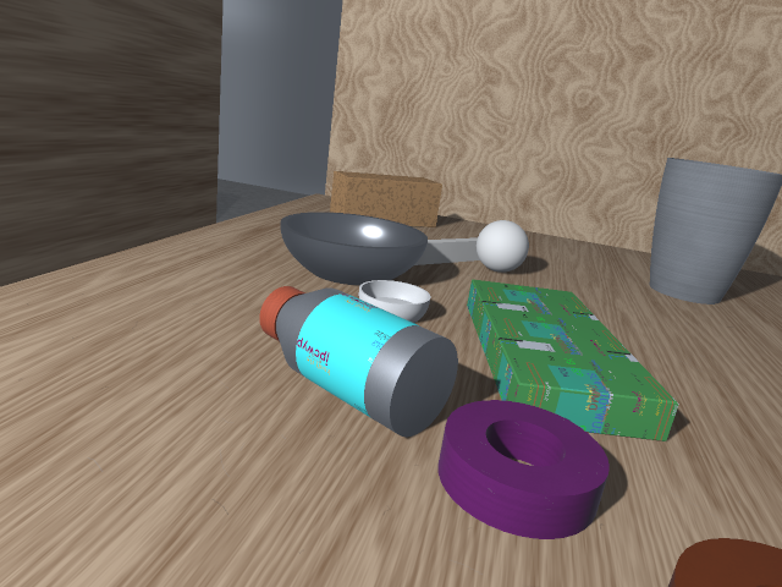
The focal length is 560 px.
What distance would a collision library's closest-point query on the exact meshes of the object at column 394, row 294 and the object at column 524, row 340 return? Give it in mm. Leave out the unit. 33
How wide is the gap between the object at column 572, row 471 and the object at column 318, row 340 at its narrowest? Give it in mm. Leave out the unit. 15
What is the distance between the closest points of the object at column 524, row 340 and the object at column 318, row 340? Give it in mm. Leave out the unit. 30
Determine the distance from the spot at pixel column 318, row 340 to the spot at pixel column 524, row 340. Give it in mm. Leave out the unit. 127
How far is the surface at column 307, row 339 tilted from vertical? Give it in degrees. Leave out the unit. 17
